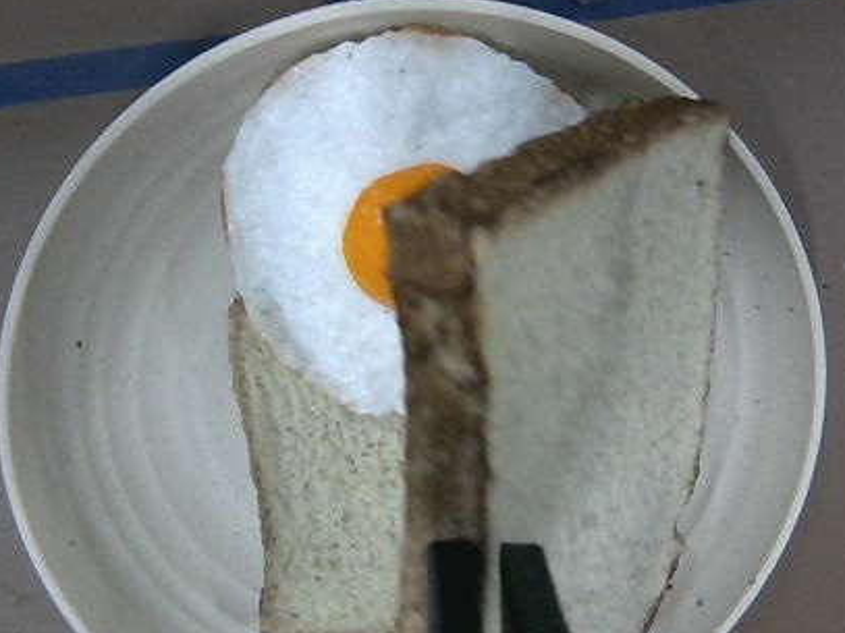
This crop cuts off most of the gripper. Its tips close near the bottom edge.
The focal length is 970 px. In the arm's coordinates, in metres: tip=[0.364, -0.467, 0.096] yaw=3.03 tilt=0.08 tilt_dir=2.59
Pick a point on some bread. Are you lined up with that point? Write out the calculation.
Bread: at (551, 274)
Spot straight below the gripper: (431, 414)
Error right in the picture: about 0.011 m
Error up in the picture: about 0.055 m
Picture right, in the arm's axes = (cos(yaw), sin(yaw)) = (cos(3.03), sin(3.03)) = (-0.994, 0.111)
Picture up, in the arm's axes = (-sin(yaw), cos(yaw)) = (-0.111, -0.994)
Move = error right * picture right + error up * picture up = 0.011 * (-0.994, 0.111) + 0.055 * (-0.111, -0.994) = (-0.017, -0.053) m
Target = tip + move = (0.364, -0.467) + (-0.017, -0.053) = (0.347, -0.520) m
Distance to move = sqrt((-0.017)^2 + (-0.053)^2) = 0.056 m
Lined up (within 0.02 m)? 0.056 >= 0.02, so no
